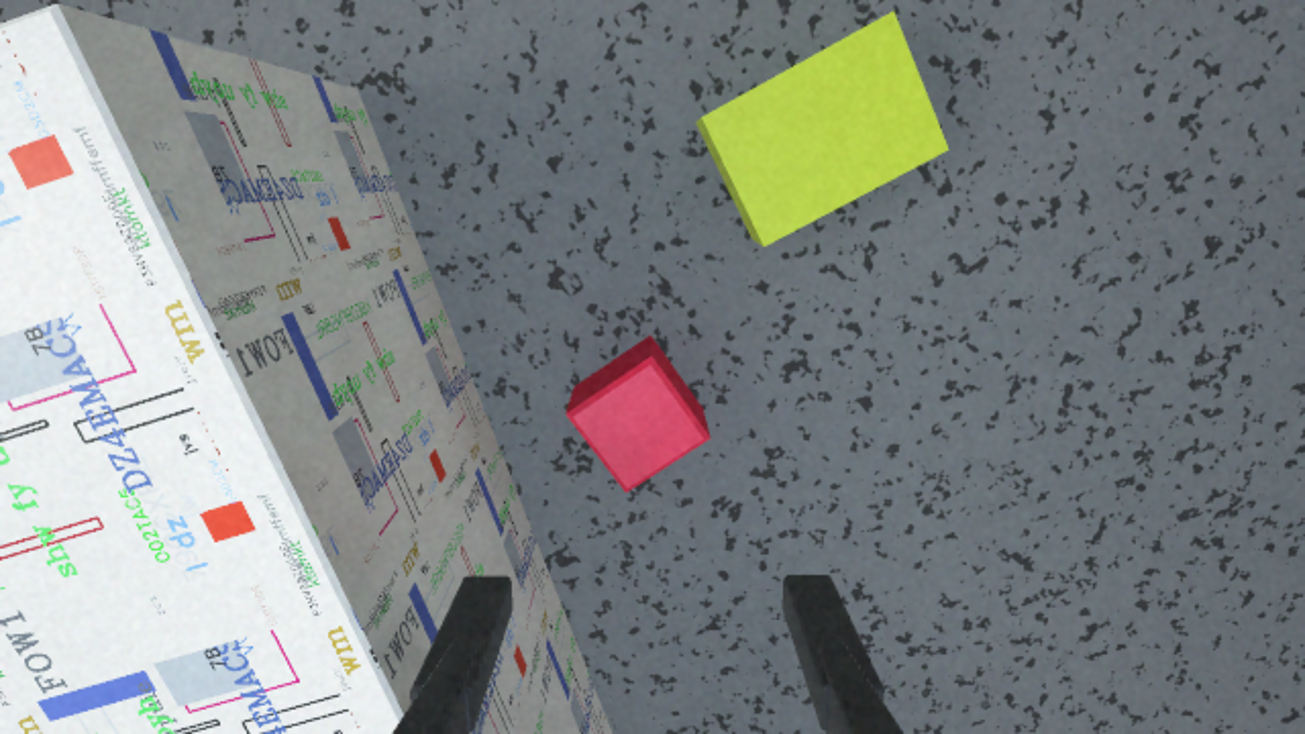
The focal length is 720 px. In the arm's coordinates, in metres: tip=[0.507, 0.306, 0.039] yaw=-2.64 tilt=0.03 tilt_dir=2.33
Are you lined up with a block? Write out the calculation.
Block: pixel (637, 414)
Where the gripper would land: (645, 458)
Gap right in the picture ≈ -0.002 m
Gap up in the picture ≈ 0.011 m
Picture right, in the arm's axes = (cos(yaw), sin(yaw)) = (cos(-2.64), sin(-2.64)) = (-0.877, -0.481)
Picture up, in the arm's axes = (-sin(yaw), cos(yaw)) = (0.481, -0.877)
Move = gap right × picture right + gap up × picture up = -0.002 × (-0.877, -0.481) + 0.011 × (0.481, -0.877) = (0.007, -0.009) m
New position = tip + move = (0.507, 0.306) + (0.007, -0.009) = (0.514, 0.297) m
Length of the move = √(0.007² + (-0.009)²) = 0.011 m
Lined up (within 0.02 m)? 0.011 < 0.02, so yes
